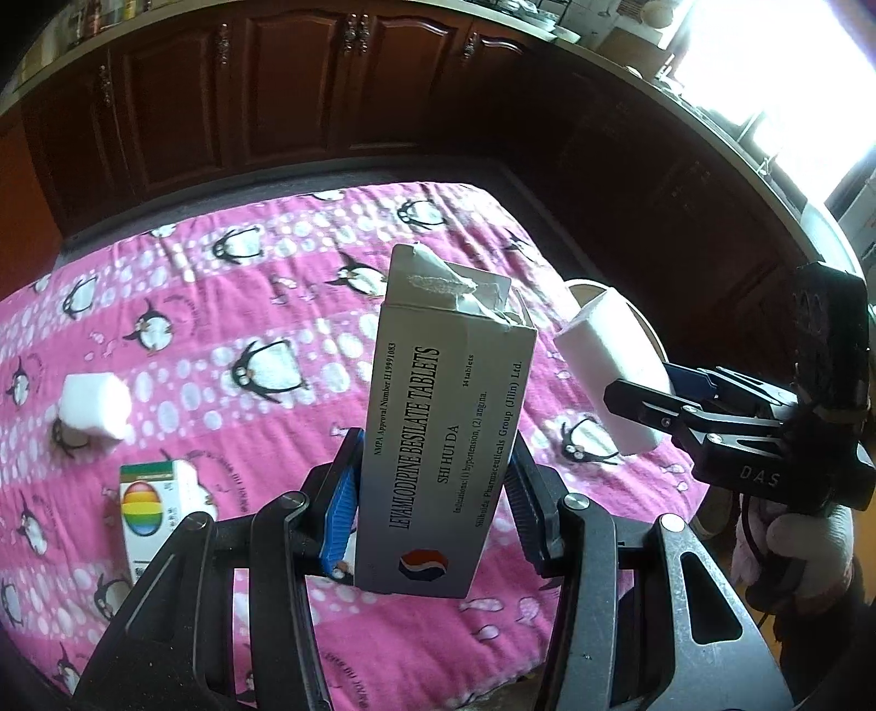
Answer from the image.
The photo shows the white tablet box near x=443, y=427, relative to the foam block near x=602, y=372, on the left.
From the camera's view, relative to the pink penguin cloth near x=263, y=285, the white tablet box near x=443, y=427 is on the right.
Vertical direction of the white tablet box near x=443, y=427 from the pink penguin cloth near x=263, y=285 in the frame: down
